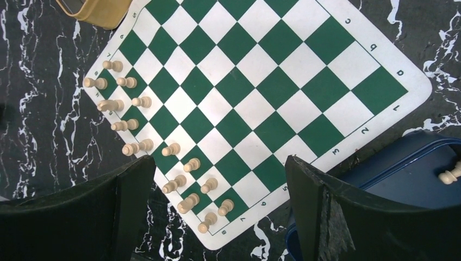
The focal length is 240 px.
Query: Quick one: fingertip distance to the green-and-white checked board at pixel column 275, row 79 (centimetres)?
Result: 16
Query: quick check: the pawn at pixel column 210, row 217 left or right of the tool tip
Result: left
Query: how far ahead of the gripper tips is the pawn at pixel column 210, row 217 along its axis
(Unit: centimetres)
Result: 4
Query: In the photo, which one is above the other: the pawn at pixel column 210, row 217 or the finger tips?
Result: the finger tips
